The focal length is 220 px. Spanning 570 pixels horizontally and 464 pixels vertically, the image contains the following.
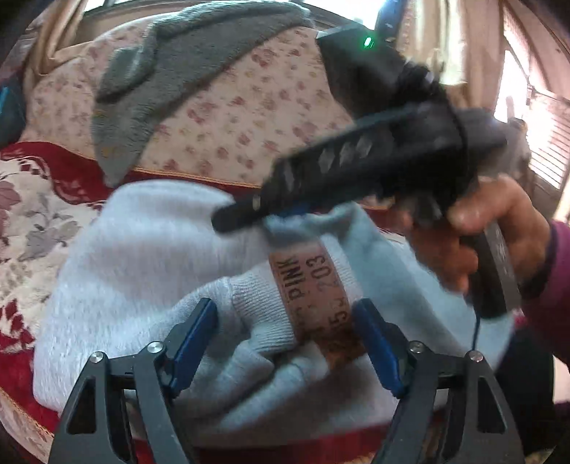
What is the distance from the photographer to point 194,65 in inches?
15.06

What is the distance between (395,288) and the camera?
0.20 meters

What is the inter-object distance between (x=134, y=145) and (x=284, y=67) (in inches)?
16.09

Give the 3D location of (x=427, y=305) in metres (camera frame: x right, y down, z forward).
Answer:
(0.141, 0.072, 0.180)

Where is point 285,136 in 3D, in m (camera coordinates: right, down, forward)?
(0.002, -0.227, 0.497)

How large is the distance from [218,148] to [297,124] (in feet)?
0.66

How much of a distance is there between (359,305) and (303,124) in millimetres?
504

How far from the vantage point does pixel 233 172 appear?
1.535ft

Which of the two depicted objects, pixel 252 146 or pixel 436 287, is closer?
pixel 436 287

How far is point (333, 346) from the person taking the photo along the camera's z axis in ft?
0.36

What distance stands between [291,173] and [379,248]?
0.17 meters

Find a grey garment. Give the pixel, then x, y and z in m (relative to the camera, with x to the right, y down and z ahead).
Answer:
[171, 87], at (-0.252, -0.323, 0.373)

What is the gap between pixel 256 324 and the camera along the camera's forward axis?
10.9 centimetres

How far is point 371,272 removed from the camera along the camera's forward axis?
212mm

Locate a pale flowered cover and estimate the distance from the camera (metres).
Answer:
(233, 124), 0.463 metres

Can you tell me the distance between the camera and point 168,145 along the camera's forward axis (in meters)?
0.42

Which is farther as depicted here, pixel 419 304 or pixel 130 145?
pixel 130 145

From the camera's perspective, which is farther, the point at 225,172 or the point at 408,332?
the point at 225,172

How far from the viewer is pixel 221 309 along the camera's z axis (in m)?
0.11
